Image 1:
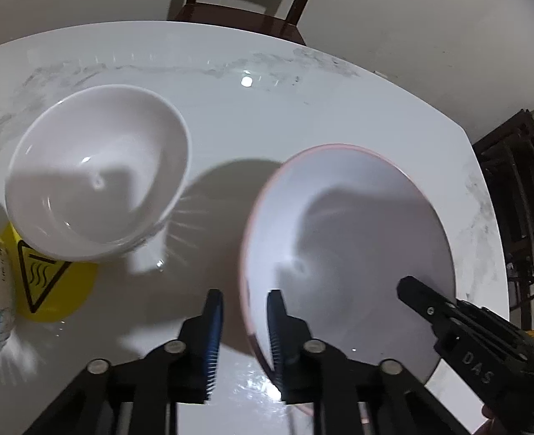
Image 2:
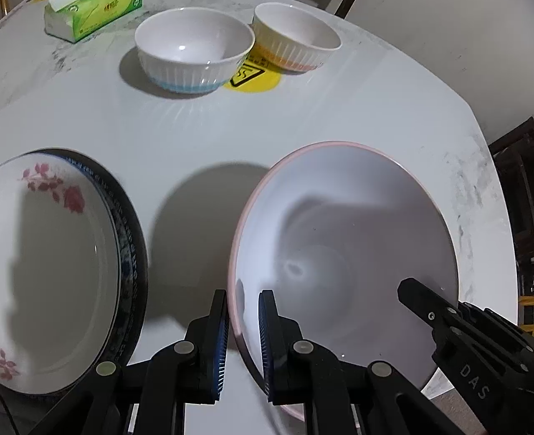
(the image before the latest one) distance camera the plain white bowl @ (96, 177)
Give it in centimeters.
Roughly 16.6 cm.
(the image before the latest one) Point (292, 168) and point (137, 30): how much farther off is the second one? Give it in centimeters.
Roughly 10.6 cm.
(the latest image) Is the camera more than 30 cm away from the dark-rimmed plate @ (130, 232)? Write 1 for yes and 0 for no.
0
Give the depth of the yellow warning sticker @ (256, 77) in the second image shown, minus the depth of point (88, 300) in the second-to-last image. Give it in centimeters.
13.8 cm.
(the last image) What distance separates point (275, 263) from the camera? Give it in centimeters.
Roughly 16.9 cm.
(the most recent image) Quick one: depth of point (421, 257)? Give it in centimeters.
Roughly 16.0 cm.
